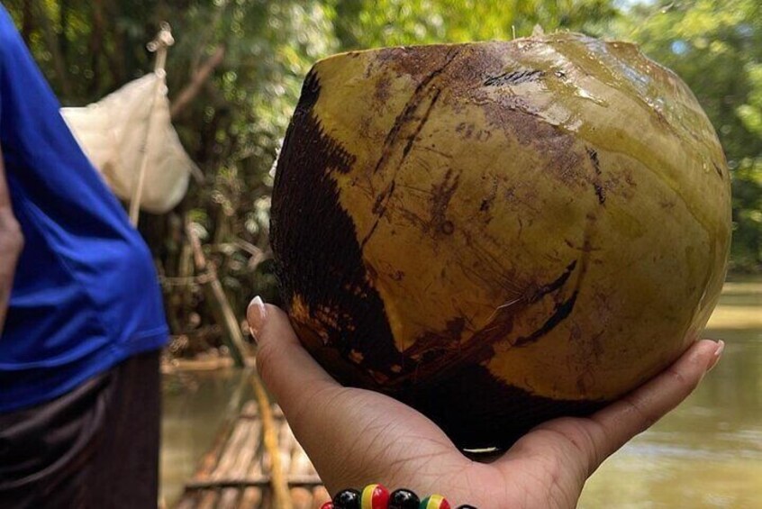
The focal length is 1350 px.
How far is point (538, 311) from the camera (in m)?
1.217
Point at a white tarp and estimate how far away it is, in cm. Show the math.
Pixel: (128, 143)
Endpoints: (103, 98), (176, 203)
Size in pixels = √((176 − 103)² + (203 − 98)²) = 128 px
Actual size ≈ 37.1 cm
Depth = focal length × actual size ÷ size in pixels = 1350 × 37.1 ÷ 128 = 391.3 cm
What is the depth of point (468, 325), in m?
1.232
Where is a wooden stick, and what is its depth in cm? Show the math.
Pixel: (148, 138)
Endpoints: (133, 224), (166, 24)
Size in pixels = √((166 − 133)² + (224 − 24)²) = 203 px
Actual size ≈ 61.5 cm
Depth = focal length × actual size ÷ size in pixels = 1350 × 61.5 ÷ 203 = 409.0 cm
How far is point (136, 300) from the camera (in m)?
2.234
